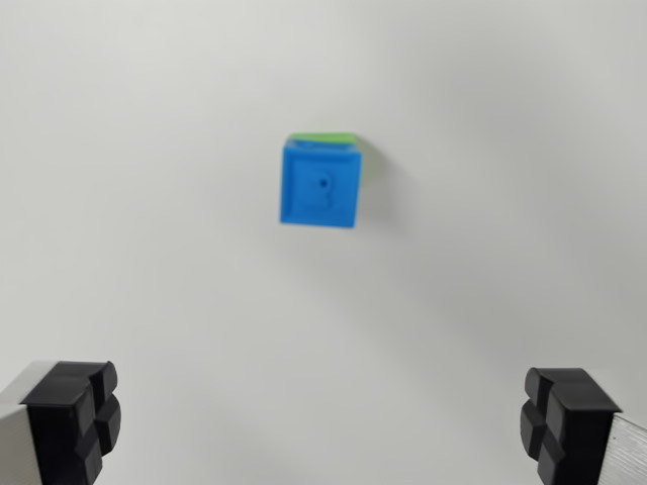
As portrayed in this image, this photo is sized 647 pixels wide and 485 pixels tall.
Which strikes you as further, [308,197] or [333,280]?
[333,280]

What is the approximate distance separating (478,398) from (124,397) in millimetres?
358

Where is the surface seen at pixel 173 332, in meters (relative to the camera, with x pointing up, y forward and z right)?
(-0.087, 0.500, -0.154)

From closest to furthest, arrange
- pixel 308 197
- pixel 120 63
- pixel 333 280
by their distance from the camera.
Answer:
pixel 308 197 < pixel 120 63 < pixel 333 280

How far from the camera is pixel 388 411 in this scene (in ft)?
1.728

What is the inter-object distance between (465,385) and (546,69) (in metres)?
0.305

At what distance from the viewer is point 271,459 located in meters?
0.542

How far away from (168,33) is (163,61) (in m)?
0.022

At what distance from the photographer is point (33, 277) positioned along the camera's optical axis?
482mm

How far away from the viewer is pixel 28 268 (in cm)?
48.0

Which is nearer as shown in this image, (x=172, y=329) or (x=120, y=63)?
(x=120, y=63)

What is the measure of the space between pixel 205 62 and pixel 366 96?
0.450ft

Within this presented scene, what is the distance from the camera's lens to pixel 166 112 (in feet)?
1.443

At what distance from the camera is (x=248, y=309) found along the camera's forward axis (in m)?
0.494

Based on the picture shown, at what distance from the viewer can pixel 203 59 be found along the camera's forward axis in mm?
427

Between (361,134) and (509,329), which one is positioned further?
(509,329)

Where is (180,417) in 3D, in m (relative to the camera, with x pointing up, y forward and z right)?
(-0.178, 0.528, -0.155)

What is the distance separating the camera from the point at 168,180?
457 mm

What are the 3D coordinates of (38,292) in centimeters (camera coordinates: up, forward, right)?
(-4.6, 48.7, -27.6)

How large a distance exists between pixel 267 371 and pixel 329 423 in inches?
3.41

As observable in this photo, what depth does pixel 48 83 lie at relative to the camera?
43.2 cm

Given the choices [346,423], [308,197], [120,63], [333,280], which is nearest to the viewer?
[308,197]

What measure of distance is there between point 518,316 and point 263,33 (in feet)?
1.139
